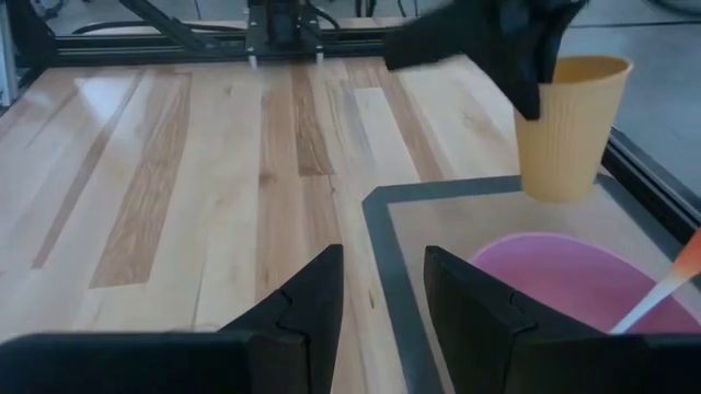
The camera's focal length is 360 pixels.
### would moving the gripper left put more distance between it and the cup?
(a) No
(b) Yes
b

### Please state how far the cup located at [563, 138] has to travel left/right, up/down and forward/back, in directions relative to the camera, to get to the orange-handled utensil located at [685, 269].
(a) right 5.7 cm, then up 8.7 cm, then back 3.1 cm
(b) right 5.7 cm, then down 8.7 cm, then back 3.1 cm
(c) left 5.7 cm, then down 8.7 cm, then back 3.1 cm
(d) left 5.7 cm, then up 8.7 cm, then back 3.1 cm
b

